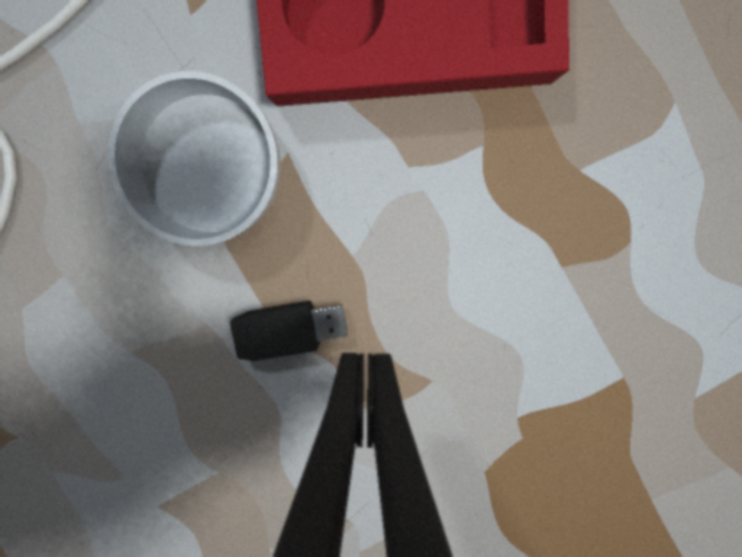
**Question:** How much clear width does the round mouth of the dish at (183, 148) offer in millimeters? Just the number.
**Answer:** 53

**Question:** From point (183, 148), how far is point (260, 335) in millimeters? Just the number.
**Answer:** 74

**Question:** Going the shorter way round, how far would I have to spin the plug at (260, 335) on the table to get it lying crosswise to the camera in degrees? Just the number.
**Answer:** 10

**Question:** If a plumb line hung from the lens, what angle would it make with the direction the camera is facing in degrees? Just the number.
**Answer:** 8

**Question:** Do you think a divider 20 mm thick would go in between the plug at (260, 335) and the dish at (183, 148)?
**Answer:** yes

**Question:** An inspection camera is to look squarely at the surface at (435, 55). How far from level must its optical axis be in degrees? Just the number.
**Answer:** 90

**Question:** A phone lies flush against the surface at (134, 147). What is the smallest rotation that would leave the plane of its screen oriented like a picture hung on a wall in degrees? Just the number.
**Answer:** 10

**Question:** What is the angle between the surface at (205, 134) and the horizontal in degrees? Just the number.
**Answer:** 0

